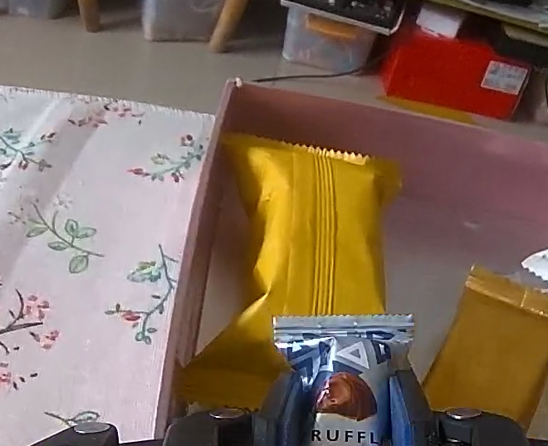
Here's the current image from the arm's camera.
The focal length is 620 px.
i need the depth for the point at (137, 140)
around 289 mm
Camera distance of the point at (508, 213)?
around 284 mm
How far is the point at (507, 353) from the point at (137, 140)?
around 193 mm
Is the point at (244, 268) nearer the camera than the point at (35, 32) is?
yes
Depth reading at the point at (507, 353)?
around 179 mm
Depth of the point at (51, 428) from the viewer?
around 181 mm
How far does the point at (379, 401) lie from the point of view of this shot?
around 123 mm
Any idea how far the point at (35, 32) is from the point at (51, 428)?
around 942 mm
